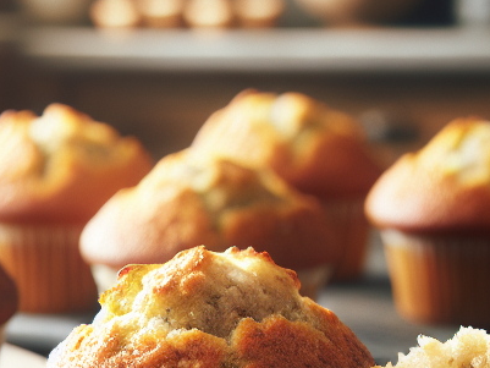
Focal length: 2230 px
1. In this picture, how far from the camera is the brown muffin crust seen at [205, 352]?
524 mm
